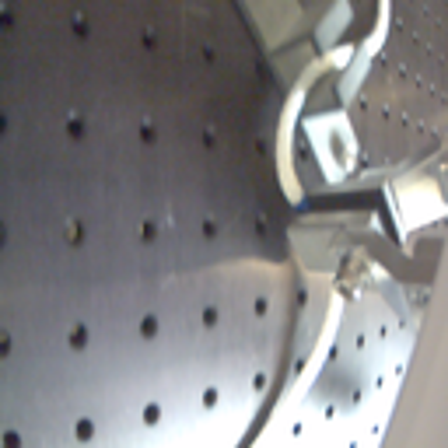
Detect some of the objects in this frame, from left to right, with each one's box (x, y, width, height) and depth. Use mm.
1. white cable: [276, 0, 116, 206], 146 mm
2. silver metal bracket: [301, 46, 70, 140], 168 mm

